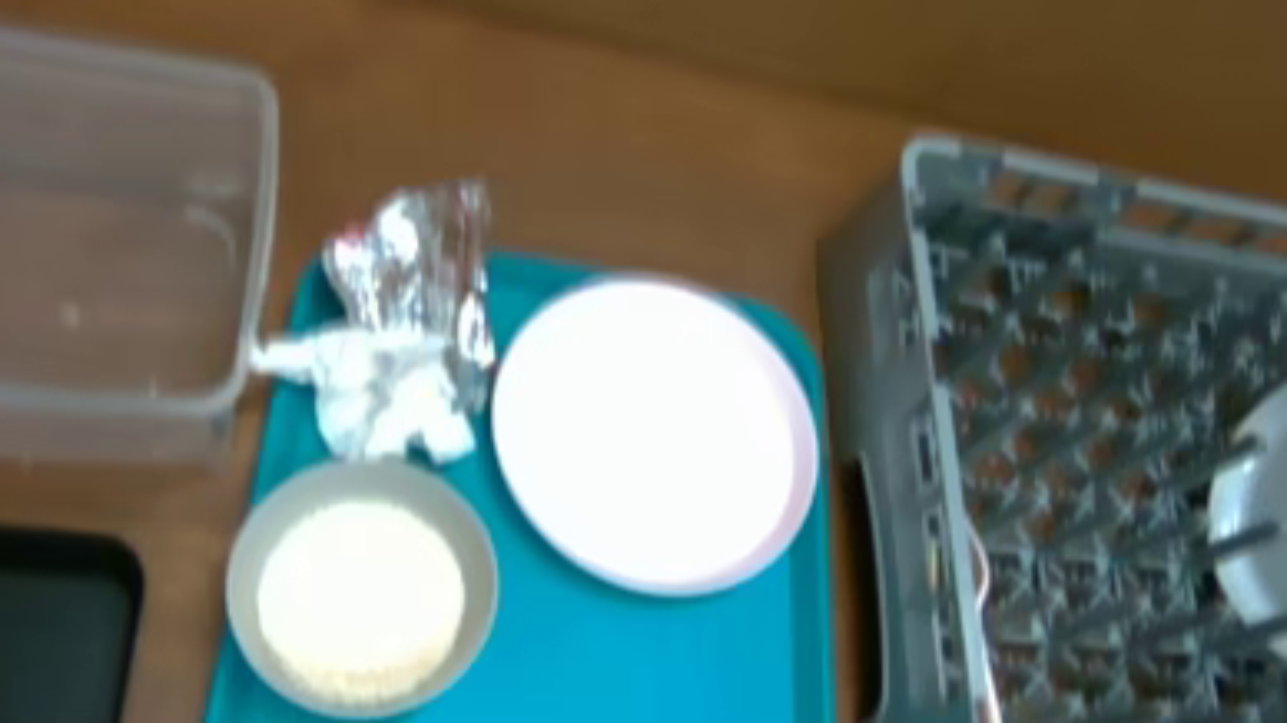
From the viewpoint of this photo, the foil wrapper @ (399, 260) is 57.2 centimetres away.
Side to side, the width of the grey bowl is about 12.1 centimetres.
